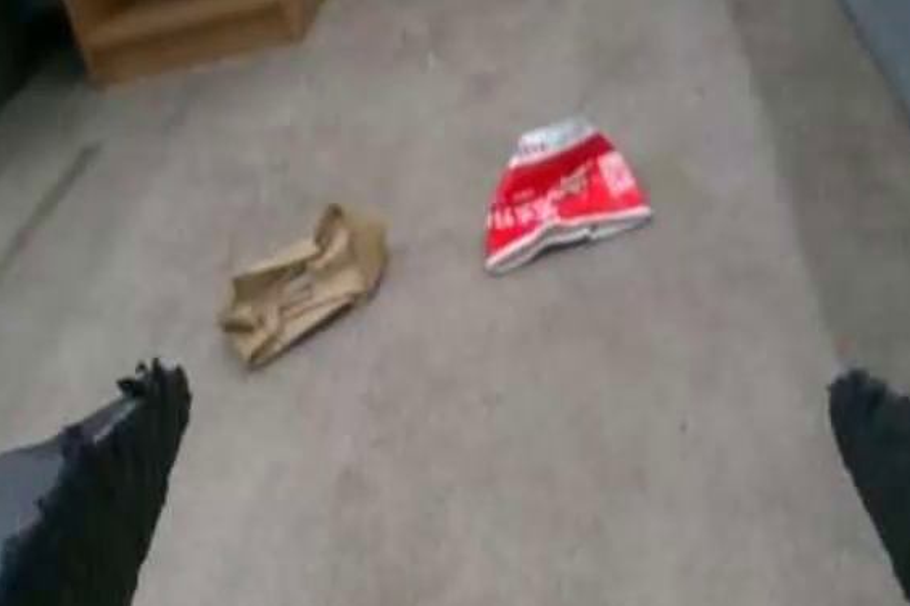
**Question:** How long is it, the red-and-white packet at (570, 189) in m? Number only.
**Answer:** 0.146

